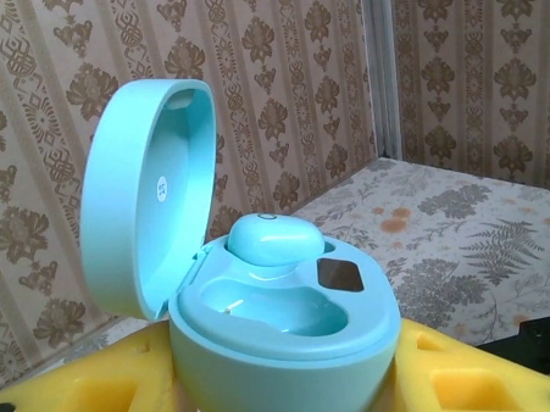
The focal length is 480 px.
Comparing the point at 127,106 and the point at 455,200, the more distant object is the point at 455,200.
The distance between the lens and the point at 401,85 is 95 cm.
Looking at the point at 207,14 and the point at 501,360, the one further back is the point at 207,14.
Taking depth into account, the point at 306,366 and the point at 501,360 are 3 cm apart.
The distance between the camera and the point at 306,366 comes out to 7 cm.
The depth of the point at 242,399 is 7 cm.
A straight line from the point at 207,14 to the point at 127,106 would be 67 cm long.
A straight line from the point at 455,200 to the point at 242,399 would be 77 cm long.
